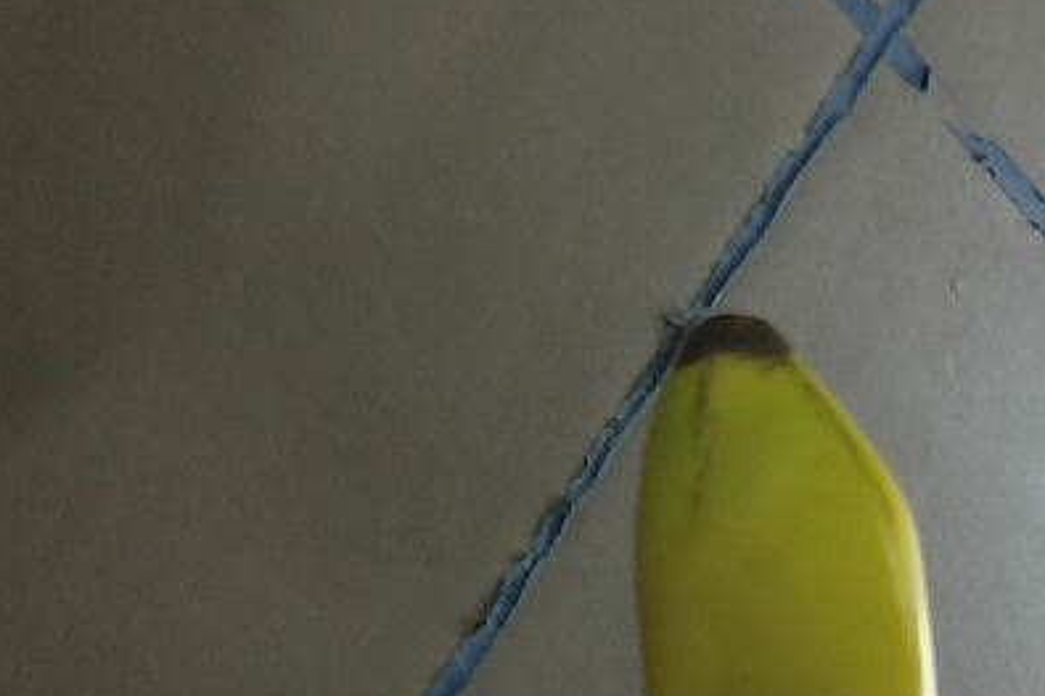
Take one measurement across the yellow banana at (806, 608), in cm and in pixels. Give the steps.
True size ≈ 3.4 cm
Edge pixels: (640, 623), (925, 599)
Size in the image = √((925 − 640)² + (623 − 599)²) = 286 px
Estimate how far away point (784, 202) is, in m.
0.362
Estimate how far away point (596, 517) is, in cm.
34.5
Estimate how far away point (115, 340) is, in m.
0.276
